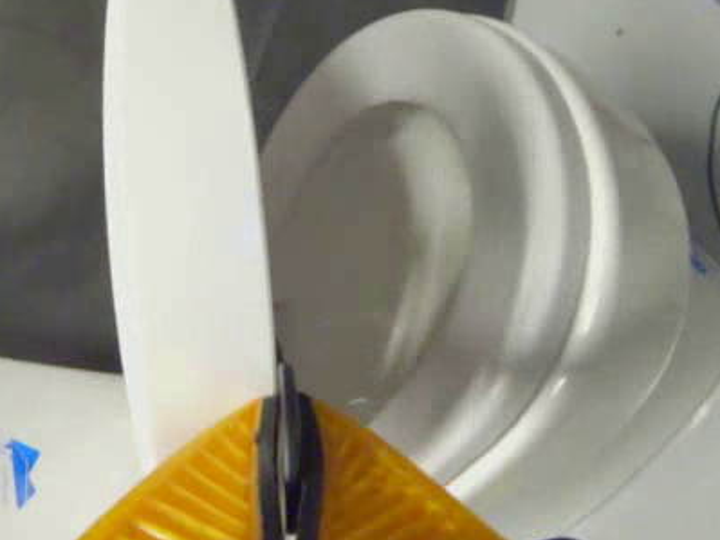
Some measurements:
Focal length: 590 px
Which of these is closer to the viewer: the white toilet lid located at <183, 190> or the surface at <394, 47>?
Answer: the white toilet lid located at <183, 190>
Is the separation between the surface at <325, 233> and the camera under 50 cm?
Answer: yes
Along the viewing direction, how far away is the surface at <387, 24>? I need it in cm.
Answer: 31.1 cm
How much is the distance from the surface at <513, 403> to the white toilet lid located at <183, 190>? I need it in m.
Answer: 0.161 m
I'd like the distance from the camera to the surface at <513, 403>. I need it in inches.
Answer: 8.9 in
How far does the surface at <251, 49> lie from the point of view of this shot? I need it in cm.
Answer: 65.7 cm
